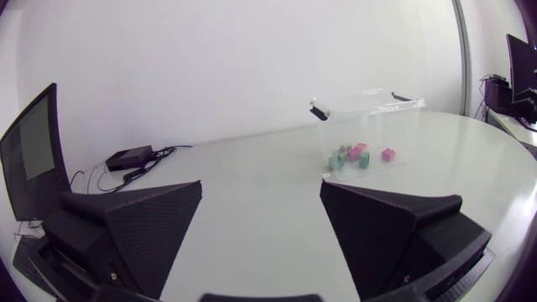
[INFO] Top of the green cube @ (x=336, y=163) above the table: 0.063 m
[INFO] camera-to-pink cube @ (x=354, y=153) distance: 0.389 m
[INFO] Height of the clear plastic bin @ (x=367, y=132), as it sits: 0.177 m
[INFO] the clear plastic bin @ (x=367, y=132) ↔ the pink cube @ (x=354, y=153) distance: 0.059 m
